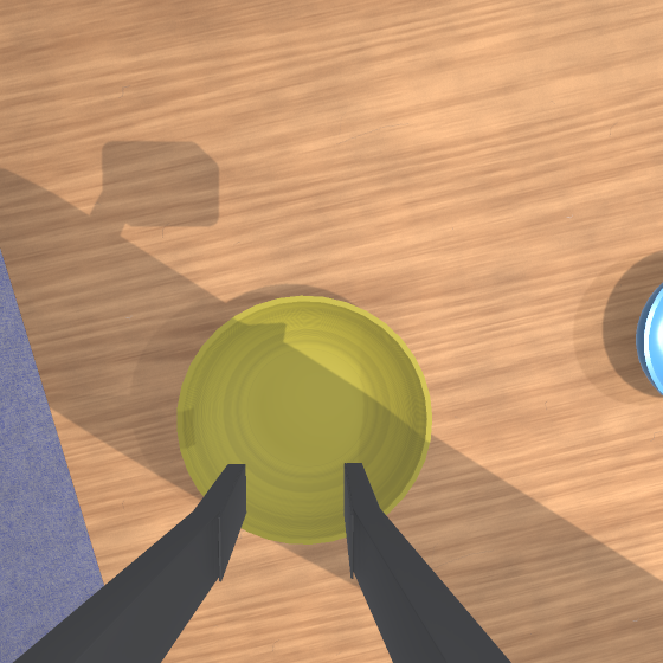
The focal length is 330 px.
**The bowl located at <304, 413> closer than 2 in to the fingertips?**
no

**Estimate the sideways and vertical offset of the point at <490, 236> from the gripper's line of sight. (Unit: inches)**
right: 4.7 in / up: 4.5 in

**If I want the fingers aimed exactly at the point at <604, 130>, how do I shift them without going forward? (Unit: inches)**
right: 7.5 in / up: 7.1 in

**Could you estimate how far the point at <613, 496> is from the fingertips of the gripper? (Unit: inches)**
9.4 in

